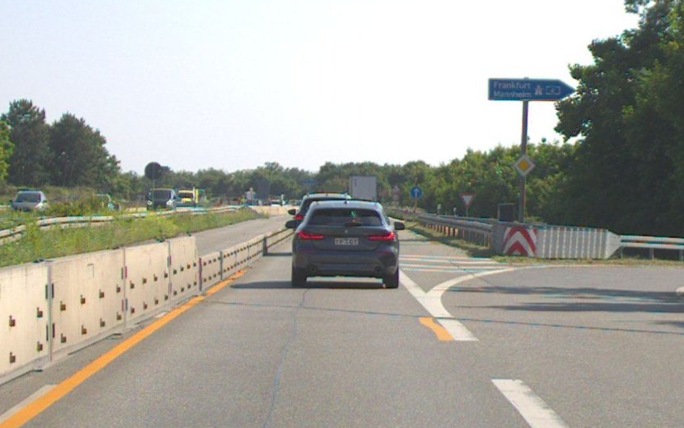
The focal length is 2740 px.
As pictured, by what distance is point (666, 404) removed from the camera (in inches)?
766

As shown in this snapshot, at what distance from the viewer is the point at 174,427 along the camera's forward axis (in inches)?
681

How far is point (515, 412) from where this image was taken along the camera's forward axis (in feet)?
61.3

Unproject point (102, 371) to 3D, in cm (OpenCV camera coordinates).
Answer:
(-194, 128, 2237)

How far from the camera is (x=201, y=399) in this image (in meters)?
19.6

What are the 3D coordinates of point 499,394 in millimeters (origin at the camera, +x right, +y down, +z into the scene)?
(1154, 1316, 20070)

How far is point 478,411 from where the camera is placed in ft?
61.4

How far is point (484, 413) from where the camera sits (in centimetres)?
1839

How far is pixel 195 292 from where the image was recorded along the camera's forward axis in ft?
117

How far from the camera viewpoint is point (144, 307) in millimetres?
28853

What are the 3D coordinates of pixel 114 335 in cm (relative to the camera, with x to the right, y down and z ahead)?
(-213, 113, 2578)

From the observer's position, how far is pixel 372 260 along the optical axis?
144 feet
